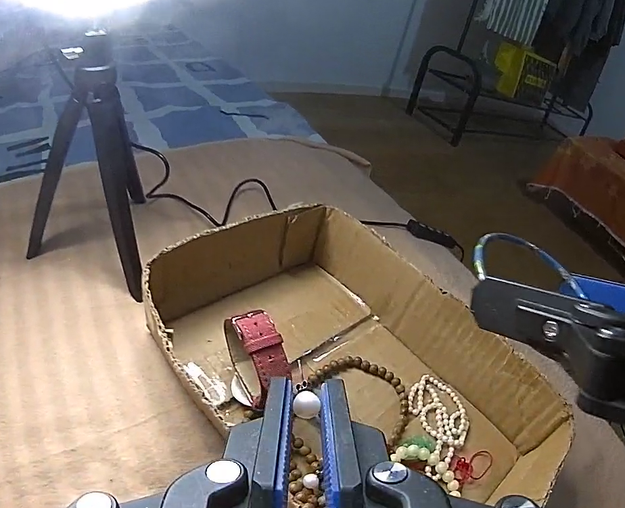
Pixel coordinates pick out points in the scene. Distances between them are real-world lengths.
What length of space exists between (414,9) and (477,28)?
1.058ft

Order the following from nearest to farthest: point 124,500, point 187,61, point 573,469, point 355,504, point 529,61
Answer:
point 355,504, point 124,500, point 573,469, point 187,61, point 529,61

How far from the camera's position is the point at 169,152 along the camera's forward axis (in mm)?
478

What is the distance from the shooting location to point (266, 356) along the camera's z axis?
0.701 ft

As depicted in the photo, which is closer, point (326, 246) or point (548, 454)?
point (548, 454)

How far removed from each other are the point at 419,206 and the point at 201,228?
3.081ft

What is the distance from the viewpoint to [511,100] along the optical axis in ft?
5.961

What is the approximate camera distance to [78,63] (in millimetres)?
231

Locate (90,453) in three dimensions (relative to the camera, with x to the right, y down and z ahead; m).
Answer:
(-0.131, 0.115, 0.200)

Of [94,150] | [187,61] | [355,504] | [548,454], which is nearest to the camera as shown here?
[355,504]

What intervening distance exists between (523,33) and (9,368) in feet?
7.236

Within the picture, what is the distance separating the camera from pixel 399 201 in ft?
3.995

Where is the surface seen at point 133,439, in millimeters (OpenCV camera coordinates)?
(-107, 109, 215)

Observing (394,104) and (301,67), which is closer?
(301,67)

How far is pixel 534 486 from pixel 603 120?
2.998 metres

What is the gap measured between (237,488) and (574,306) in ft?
0.333

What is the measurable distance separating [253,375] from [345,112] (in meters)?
1.635

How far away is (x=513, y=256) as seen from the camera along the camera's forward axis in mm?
1124

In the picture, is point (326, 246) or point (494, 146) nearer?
point (326, 246)

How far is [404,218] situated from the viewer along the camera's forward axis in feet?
1.603

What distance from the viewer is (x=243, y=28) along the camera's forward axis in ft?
4.859

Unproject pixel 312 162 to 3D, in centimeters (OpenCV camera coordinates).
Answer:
(0.1, -11.8, 53.1)

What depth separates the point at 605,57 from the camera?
170.1 cm
